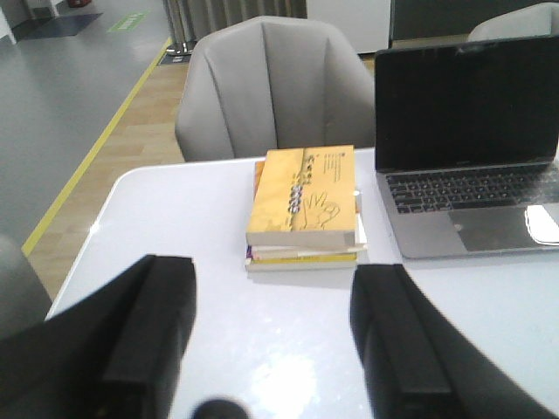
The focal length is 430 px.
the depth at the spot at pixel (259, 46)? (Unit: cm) 101.5
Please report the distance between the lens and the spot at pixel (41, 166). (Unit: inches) 93.1
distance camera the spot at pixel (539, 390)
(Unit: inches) 17.0
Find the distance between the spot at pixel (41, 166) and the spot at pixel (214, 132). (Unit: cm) 177.5
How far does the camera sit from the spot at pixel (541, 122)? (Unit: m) 0.700
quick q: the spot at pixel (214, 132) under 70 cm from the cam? no
